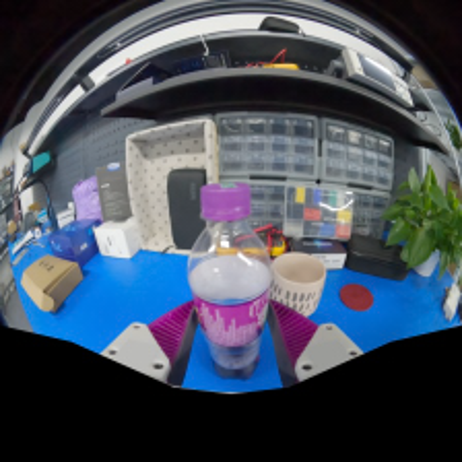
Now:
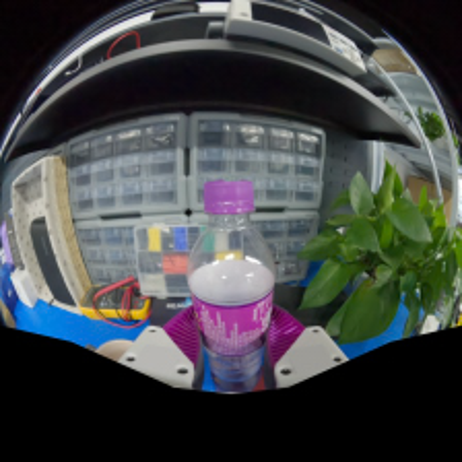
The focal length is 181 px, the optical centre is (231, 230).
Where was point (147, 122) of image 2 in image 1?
[292, 117]
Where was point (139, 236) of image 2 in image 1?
[288, 191]
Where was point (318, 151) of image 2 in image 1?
[390, 152]
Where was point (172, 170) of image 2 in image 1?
[311, 151]
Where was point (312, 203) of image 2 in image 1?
[387, 186]
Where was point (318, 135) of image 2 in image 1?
[390, 141]
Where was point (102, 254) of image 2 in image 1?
hidden
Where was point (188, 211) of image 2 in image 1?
[318, 180]
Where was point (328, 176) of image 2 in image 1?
[394, 171]
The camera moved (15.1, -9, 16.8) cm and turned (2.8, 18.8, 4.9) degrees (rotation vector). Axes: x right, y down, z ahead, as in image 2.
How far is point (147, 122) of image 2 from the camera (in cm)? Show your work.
Match in image 1: (292, 117)
Lens distortion: too large to triangulate
Depth by eye ≈ 25.2 cm
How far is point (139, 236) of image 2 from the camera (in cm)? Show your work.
Match in image 1: (288, 191)
Lens distortion: too large to triangulate
Depth by eye ≈ 28.5 cm
